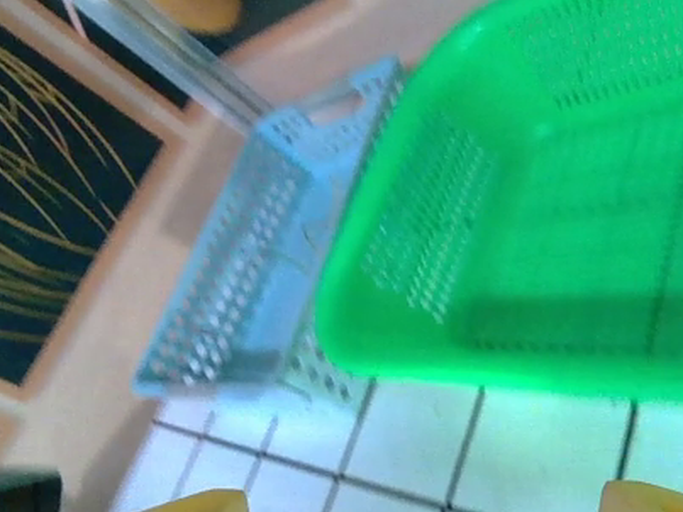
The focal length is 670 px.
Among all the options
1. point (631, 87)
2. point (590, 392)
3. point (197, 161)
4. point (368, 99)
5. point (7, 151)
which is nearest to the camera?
point (590, 392)

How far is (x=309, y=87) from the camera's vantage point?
2.576ft

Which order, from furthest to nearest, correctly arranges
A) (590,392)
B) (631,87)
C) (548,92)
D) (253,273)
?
1. (253,273)
2. (548,92)
3. (631,87)
4. (590,392)

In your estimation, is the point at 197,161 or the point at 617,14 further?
the point at 197,161

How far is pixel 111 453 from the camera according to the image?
2.430 feet

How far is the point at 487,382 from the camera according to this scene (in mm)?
274

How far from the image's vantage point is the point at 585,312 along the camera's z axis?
0.368 m

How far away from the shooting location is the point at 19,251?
27.76 inches

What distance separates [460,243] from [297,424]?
0.192 metres

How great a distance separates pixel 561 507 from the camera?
1.054 ft

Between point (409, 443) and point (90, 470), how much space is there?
1.455ft

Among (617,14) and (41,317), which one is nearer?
(617,14)

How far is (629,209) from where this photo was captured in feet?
1.253

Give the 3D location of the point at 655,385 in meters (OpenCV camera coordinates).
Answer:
(0.106, 0.044, 0.214)

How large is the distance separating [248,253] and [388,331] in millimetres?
283

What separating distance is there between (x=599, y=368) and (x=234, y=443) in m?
0.393

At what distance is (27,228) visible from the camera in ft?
2.336

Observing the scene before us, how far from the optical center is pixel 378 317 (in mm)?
403

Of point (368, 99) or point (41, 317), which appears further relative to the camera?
point (41, 317)

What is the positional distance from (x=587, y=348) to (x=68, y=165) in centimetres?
58.8

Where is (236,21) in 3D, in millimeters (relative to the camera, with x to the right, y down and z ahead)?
(-110, -249, 731)

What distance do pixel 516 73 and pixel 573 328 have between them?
0.186 m

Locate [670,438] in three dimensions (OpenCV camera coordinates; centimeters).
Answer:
(15.5, 8.6, 29.9)
